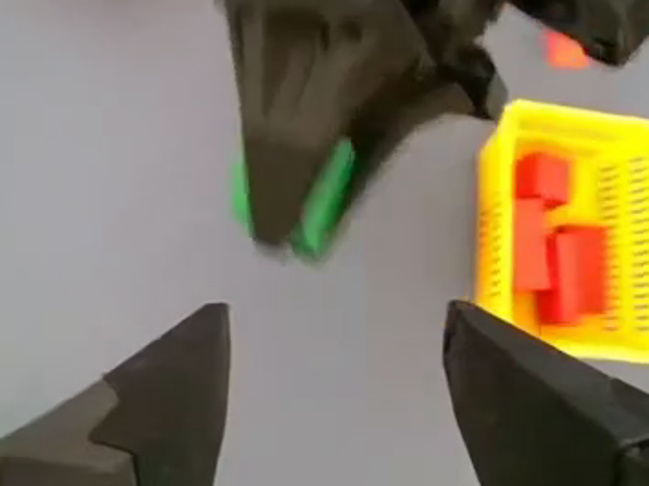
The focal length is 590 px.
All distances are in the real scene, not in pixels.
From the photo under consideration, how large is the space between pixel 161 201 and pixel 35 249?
8.2cm

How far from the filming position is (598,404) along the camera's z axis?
0.070 metres

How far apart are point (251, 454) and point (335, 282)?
0.121 metres

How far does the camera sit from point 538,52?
18.10 inches

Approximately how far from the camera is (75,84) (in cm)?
37.3

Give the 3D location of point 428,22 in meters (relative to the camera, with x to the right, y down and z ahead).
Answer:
(0.034, -0.072, 0.195)

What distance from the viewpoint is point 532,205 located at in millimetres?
406

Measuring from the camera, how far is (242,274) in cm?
38.0

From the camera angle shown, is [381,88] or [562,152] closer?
[381,88]

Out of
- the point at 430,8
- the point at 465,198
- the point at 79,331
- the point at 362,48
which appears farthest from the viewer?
the point at 465,198

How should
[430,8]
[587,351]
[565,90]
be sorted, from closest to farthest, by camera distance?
[430,8]
[587,351]
[565,90]

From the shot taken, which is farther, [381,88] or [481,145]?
[481,145]

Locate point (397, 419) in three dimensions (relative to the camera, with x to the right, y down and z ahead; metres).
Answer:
(0.047, 0.115, 0.391)

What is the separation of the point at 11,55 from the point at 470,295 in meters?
0.344

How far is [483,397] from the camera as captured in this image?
0.297 ft

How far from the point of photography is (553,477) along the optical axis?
73 mm

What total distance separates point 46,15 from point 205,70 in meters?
0.110

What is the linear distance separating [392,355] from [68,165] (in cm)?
24.3

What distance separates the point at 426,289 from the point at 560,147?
0.136 metres

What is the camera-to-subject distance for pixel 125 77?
0.381m

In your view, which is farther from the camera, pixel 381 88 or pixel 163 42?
pixel 163 42

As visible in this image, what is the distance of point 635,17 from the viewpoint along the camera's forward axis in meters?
0.173

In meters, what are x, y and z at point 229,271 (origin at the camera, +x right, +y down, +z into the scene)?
(-0.062, 0.018, 0.379)
